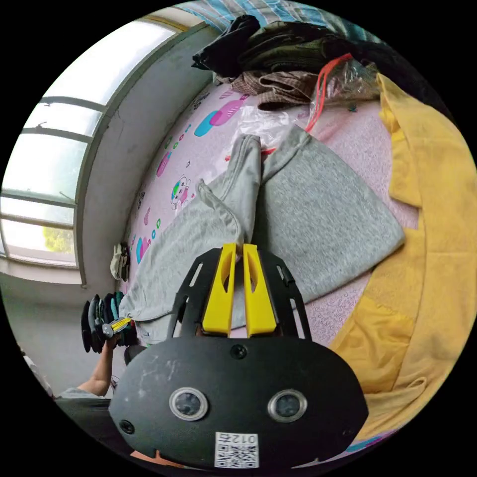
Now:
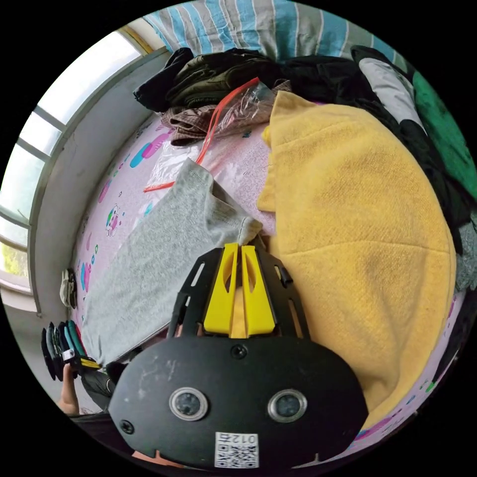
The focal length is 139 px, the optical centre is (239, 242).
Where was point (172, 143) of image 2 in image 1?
[260, 107]
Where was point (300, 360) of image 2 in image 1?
on the gripper
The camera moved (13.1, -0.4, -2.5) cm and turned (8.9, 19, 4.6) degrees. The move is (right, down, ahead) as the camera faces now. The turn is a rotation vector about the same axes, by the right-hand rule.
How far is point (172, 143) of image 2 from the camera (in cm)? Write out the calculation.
In image 1: (260, 107)
Lens distortion: too large to triangulate
Depth ~ 31.9 cm
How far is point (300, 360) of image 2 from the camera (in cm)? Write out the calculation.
In image 1: it moves with the camera, so can't triangulate
Depth ~ 3.9 cm
